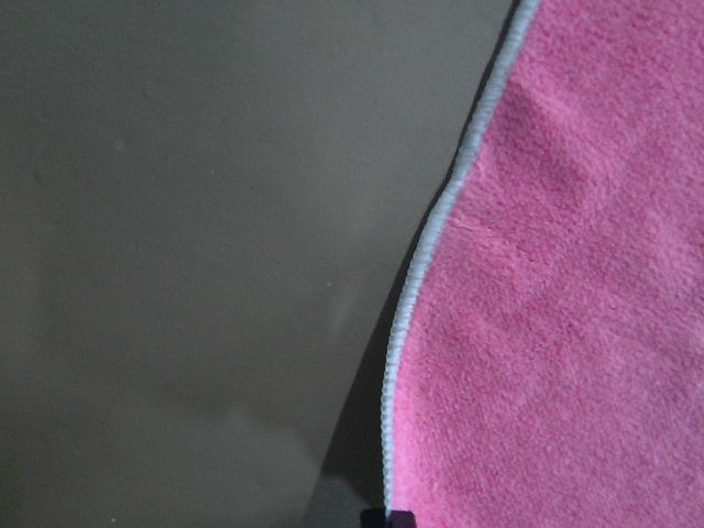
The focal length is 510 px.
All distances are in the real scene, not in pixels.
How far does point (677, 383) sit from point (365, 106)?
15.1cm

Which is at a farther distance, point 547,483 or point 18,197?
point 547,483

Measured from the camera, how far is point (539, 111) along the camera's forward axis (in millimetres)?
174

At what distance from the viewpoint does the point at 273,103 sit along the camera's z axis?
0.17 meters

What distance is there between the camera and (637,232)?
181 mm

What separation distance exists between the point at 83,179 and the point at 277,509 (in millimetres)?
132

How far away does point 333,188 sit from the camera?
175 millimetres

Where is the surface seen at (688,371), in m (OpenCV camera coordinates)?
(0.124, 0.038, 0.188)

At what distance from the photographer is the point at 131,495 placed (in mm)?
178

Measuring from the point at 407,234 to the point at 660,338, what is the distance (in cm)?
10.0

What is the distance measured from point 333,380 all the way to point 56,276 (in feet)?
0.33

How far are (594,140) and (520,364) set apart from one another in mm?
82

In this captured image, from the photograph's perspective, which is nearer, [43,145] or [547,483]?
[43,145]

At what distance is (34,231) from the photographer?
0.551 ft

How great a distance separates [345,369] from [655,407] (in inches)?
4.54

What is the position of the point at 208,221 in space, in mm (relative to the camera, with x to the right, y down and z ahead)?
(-49, -15, 173)

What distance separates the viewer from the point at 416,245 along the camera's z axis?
179 mm

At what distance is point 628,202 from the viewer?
0.591 feet

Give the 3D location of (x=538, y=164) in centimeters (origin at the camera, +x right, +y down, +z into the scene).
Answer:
(6.4, -3.5, 17.6)

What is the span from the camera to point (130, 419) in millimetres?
176
